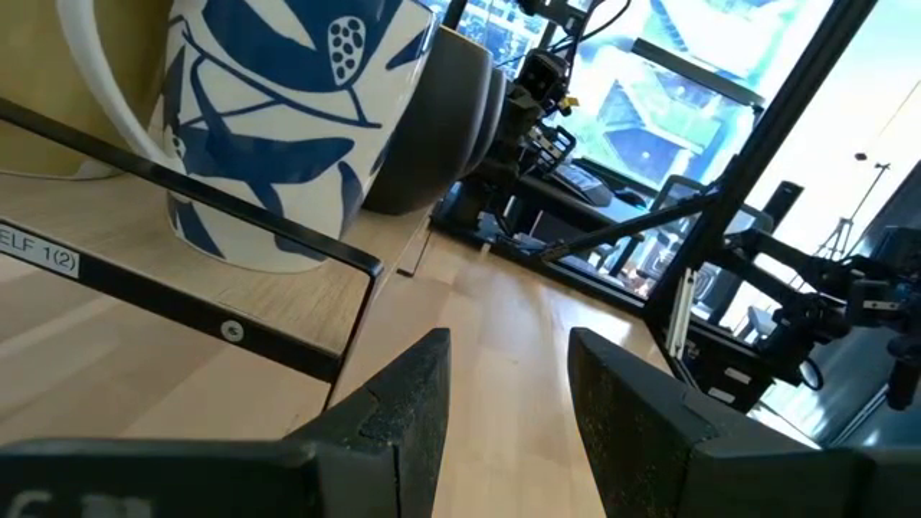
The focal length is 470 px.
which direction should the robot hand go, and how much, to face the blue-patterned mug at [295, 71] straight on
a: 6 centimeters right, 6 centimeters up
b: 6 centimeters left, 6 centimeters up
c: 6 centimeters right, 6 centimeters down
d: 6 centimeters left, 6 centimeters down
-> b
Do you need to move left to be aligned with the handle at [104, 94]?
a: No
b: Yes
-> b
I need the approach-axis distance from the fingertips to the handle at [104, 94].
a: 7 centimeters
b: 5 centimeters
-> b
Where does the handle at [104, 94] lie vertically with respect to the gripper's line of approach, according to the wrist camera?
a: 6 centimeters up
b: 6 centimeters down
-> a
